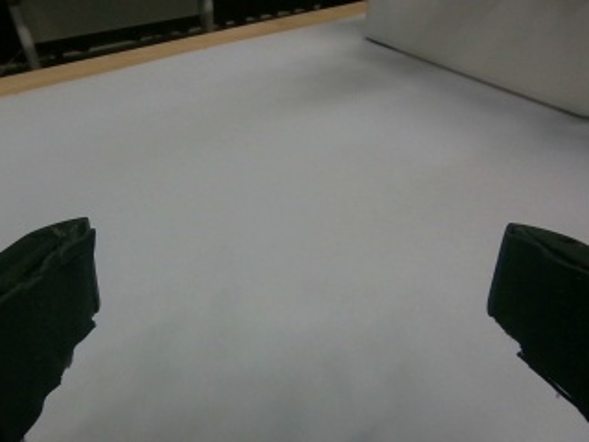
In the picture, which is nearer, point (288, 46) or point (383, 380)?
point (383, 380)

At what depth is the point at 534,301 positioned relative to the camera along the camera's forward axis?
83 mm

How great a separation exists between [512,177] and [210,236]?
8.58 inches

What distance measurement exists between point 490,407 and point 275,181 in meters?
0.172

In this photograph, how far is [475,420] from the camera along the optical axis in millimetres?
169

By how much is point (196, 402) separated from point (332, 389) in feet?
0.188

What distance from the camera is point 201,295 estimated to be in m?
0.199

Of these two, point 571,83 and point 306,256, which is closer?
point 306,256

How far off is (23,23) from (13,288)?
5.682 feet

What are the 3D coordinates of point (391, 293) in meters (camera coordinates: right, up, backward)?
(0.049, -0.038, -0.212)

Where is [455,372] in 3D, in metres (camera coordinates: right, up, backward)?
(0.071, -0.067, -0.184)

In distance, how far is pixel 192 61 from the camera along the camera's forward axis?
1.358 ft

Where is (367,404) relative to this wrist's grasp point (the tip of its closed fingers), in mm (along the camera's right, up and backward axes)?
(31, -68, -55)

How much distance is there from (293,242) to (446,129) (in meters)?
0.187

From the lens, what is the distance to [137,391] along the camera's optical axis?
6.33 inches

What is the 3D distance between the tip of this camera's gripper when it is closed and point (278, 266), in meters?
0.106

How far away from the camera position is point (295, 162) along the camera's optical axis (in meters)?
0.289

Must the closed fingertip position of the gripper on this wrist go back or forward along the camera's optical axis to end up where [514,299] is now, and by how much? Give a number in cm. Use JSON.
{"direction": "back", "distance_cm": 2.6}

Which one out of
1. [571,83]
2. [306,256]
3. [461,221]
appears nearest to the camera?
[306,256]

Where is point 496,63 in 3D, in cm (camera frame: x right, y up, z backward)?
(18.9, 14.8, -39.4)

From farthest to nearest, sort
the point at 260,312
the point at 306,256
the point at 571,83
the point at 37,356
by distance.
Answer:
the point at 571,83 → the point at 306,256 → the point at 260,312 → the point at 37,356

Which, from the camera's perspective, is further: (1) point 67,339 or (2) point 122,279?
(2) point 122,279

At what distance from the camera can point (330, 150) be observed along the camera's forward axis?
306 mm

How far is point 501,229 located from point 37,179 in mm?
301

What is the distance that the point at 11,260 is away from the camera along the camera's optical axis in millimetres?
65

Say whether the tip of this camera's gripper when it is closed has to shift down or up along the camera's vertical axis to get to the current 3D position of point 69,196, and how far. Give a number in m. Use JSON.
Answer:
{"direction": "up", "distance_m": 0.024}

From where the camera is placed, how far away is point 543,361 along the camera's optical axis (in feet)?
0.270
